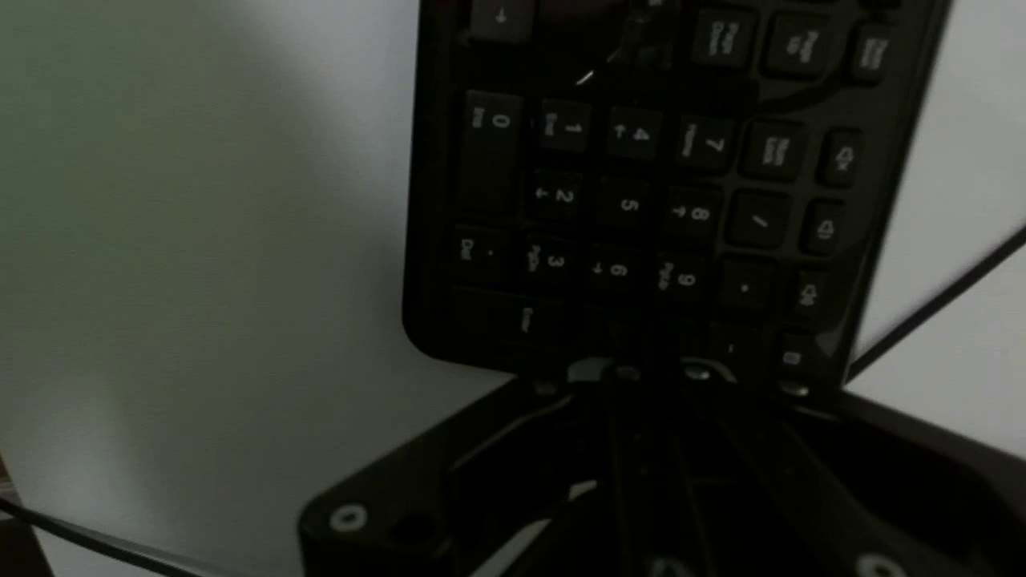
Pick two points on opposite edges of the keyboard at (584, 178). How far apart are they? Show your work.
Real size ≈ 13.5 cm
Edge pixels: (411, 168), (894, 198)
Apparent size = √((894 - 411)² + (198 - 168)²) = 484 px
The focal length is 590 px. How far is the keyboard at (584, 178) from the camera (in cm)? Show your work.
Distance from the camera = focal length · real size / apparent size = 590 · 13.5 / 484 = 16.5 cm
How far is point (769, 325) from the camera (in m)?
0.173
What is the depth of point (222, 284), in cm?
19.7
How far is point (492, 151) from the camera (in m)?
0.167
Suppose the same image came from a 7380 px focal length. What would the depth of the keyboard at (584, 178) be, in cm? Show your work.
Distance from the camera = focal length · real size / apparent size = 7380 · 13.5 / 484 = 205.8 cm
